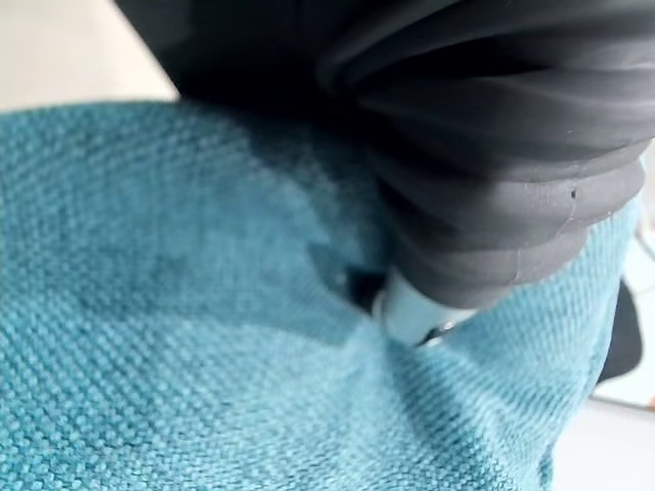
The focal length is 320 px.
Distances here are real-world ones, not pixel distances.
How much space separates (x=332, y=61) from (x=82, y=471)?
10.1 centimetres

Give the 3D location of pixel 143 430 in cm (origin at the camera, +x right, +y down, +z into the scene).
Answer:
(-4.5, 3.9, 7.6)

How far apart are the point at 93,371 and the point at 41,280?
24 millimetres

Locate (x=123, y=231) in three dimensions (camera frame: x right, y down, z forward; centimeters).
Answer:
(-5.3, -0.8, 8.0)

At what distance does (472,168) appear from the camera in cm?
5.8

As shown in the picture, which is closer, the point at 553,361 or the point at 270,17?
the point at 270,17

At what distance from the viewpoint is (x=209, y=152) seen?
0.263ft

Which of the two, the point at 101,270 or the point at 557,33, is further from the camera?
the point at 101,270

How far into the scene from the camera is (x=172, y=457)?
0.077 meters

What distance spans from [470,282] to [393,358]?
0.045m

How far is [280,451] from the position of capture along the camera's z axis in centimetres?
8.6

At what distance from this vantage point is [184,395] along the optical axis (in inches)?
3.13

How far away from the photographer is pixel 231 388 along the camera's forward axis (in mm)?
84

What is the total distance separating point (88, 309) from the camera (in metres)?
0.077

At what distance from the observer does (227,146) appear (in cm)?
8.0

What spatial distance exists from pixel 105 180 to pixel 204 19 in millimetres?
42

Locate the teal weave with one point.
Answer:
[185, 358]
